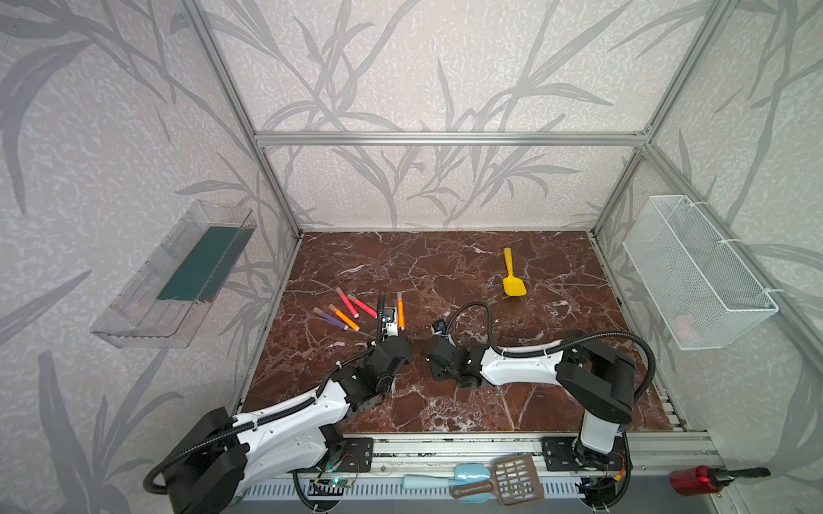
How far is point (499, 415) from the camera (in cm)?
81.3
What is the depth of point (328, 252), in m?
1.173
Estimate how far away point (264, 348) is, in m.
0.935
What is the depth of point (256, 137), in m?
0.948
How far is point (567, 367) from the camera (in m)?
0.474
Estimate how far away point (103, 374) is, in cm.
54.8
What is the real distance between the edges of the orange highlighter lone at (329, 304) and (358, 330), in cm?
13.5
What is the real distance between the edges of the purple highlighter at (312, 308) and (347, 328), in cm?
13.7
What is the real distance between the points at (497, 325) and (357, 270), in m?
0.520
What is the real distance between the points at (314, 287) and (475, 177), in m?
0.671
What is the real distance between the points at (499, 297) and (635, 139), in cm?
64.1
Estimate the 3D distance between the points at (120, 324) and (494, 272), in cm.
95.7
